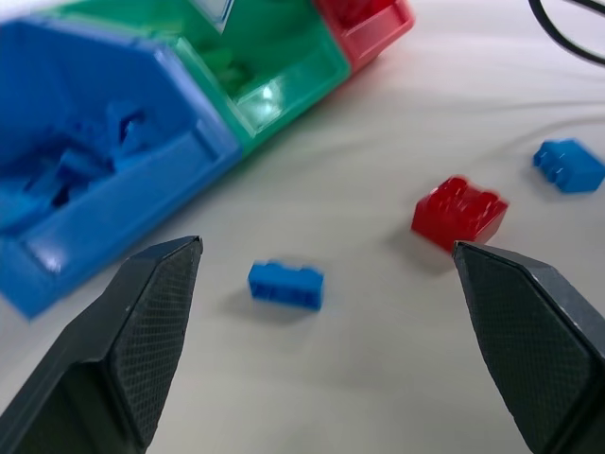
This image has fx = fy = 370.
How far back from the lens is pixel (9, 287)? Roughly 14 centimeters.
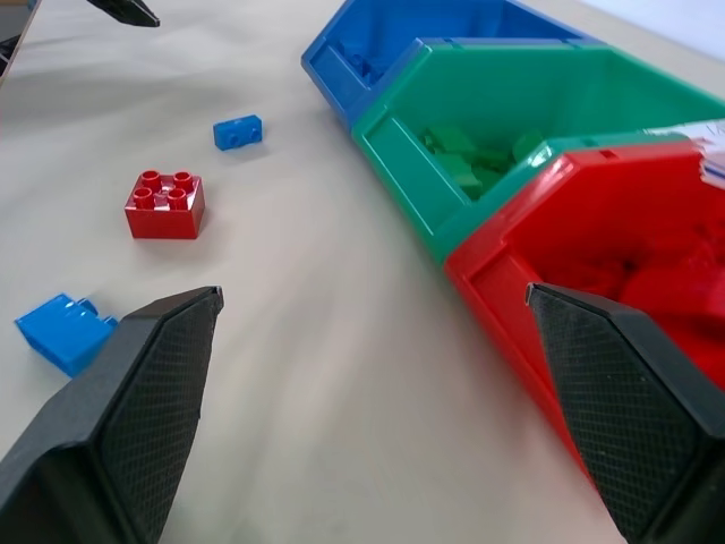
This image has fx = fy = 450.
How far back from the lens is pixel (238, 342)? Roughly 20 centimeters.
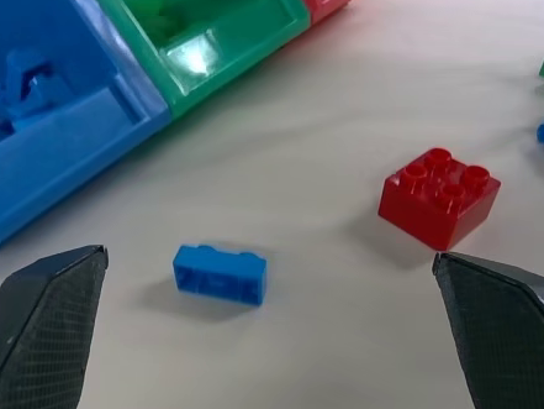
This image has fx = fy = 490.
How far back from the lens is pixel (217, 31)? Roughly 26 centimeters.
